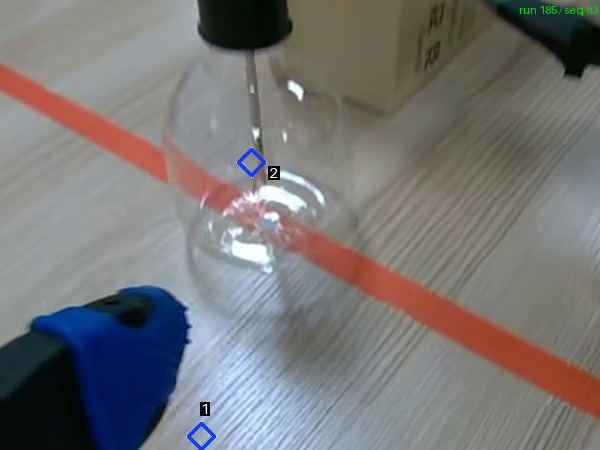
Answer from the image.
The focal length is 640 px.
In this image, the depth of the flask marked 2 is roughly 0.304 m.
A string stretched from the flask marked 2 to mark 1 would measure 0.125 m.
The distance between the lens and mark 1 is 0.278 m.
